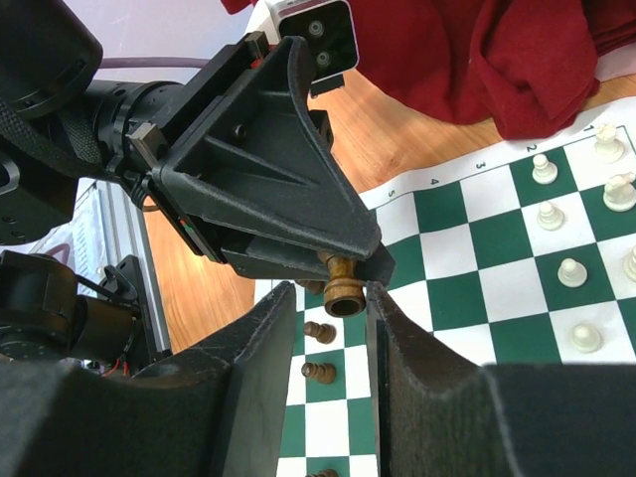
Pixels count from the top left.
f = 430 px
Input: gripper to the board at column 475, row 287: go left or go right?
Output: Right
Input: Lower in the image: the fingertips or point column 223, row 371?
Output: Point column 223, row 371
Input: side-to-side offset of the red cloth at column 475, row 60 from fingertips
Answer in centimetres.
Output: Right: 9 cm
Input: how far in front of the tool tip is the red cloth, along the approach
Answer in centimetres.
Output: 20 cm
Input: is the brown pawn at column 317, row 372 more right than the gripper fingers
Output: No
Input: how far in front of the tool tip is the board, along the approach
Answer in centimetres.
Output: 8 cm
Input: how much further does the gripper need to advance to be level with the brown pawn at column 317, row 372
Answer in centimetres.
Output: 4 cm
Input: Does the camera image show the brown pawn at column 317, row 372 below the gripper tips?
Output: Yes
